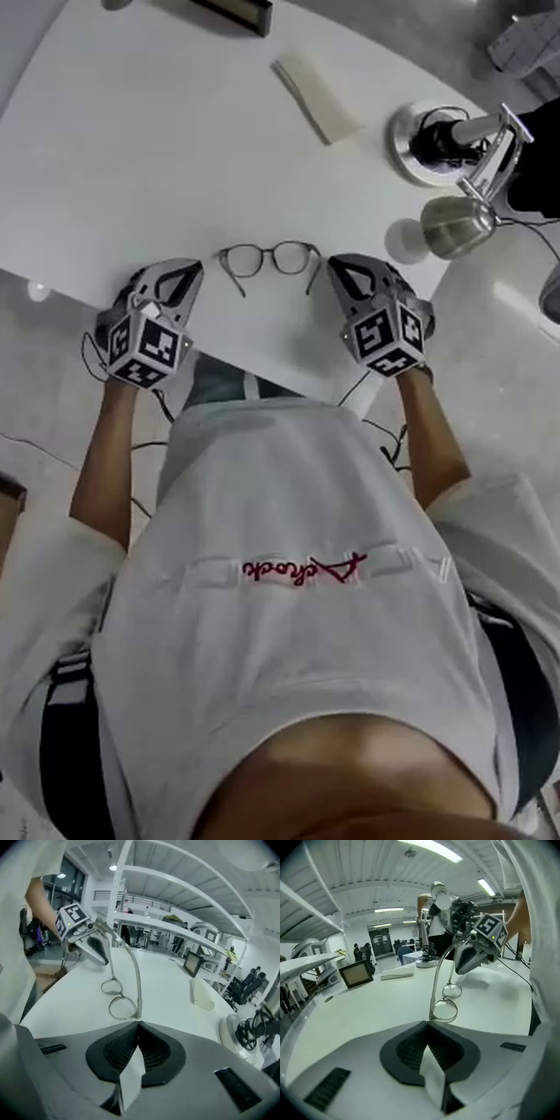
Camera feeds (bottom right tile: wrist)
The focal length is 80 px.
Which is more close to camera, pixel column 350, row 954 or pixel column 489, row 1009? Pixel column 489, row 1009 is closer.
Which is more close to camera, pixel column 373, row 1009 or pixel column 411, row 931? Pixel column 373, row 1009 is closer.
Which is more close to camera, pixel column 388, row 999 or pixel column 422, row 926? Pixel column 388, row 999 is closer.
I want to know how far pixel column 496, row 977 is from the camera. About 23.1 centimeters.
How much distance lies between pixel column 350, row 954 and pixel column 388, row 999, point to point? I'd say 475.7 centimeters.
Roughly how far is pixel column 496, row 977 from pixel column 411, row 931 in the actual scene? Looks like 534.0 centimeters.
